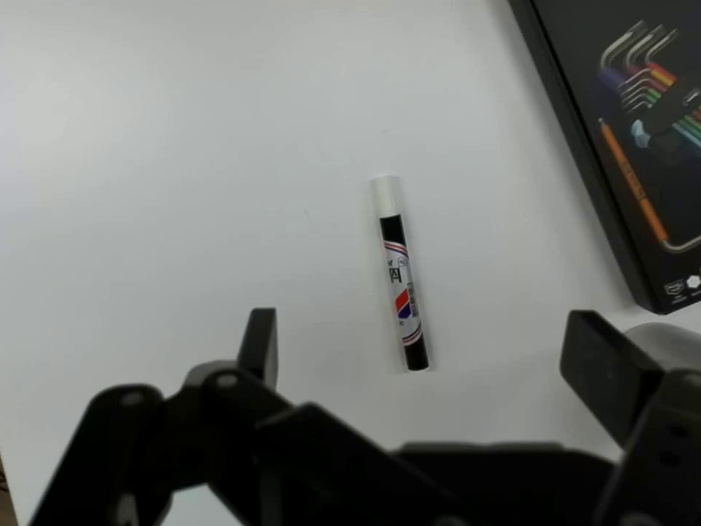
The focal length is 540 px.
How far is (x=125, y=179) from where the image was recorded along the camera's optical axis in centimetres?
39.8

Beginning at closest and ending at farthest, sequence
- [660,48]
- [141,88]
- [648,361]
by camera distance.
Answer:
[648,361] < [660,48] < [141,88]

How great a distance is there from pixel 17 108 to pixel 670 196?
0.46 meters

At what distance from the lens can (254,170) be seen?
0.39 m

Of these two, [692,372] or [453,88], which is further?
[453,88]

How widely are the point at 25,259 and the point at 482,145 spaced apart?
0.36 m

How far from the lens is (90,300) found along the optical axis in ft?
1.36

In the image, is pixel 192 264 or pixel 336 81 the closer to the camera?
pixel 336 81

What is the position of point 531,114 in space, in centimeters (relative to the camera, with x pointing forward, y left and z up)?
(38.0, -12.5, 10.3)

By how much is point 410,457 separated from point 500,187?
319 millimetres

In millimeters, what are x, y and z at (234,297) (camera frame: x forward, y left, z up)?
(410, 90, -27)

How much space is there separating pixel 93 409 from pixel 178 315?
0.32 metres

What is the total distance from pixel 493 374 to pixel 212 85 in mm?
299

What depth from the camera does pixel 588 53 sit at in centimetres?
34.0

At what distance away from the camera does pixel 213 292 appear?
0.41 meters

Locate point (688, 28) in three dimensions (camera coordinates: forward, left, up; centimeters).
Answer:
(33.5, -20.4, 14.1)

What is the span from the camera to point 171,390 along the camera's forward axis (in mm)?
426

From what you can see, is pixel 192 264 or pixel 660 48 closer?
pixel 660 48

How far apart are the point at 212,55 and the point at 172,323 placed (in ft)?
0.67

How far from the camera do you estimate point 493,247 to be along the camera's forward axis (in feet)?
1.30

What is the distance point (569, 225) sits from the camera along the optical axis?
0.39 m

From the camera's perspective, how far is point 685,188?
0.35 metres

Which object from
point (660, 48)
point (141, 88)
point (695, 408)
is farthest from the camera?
point (141, 88)
